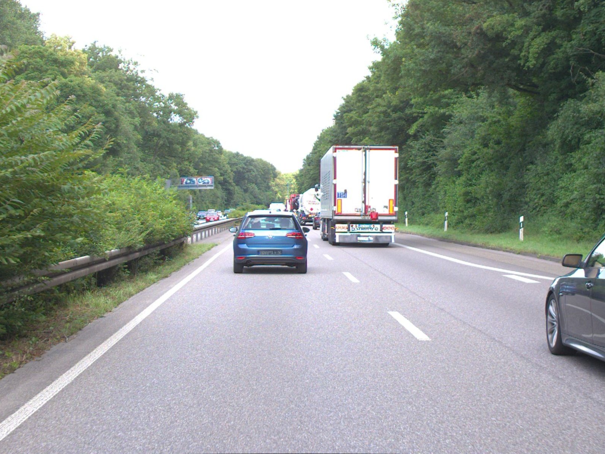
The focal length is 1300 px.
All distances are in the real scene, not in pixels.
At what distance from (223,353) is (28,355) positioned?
2.00 metres

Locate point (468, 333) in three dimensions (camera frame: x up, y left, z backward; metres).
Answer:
(-1.28, -2.02, -15.80)

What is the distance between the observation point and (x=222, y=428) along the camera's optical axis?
9021mm

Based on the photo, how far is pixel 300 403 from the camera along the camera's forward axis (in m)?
10.2

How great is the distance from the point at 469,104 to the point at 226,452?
68.2 meters

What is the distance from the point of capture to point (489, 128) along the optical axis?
73.3 m

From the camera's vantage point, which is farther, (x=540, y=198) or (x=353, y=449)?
(x=540, y=198)

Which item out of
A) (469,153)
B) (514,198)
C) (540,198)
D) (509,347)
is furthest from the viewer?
(469,153)

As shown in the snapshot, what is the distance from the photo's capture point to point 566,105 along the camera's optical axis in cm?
5649

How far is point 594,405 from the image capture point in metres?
10.2

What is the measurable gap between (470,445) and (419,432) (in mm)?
550

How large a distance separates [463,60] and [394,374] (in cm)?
4573

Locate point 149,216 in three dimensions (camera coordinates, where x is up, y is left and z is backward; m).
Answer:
(0.23, 3.26, -27.60)

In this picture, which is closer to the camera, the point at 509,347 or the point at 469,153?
the point at 509,347

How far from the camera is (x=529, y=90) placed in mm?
68775

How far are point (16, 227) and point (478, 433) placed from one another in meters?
5.77

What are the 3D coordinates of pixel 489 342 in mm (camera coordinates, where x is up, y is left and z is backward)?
(-1298, -2118, -14720)

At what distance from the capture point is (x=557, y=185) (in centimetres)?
5509

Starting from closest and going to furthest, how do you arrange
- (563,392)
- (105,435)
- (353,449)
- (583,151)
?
(353,449) → (105,435) → (563,392) → (583,151)

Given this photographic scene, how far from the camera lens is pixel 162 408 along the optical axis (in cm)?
985

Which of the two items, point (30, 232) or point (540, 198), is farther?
point (540, 198)

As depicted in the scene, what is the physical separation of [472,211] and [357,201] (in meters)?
25.2

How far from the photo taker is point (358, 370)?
1222 centimetres
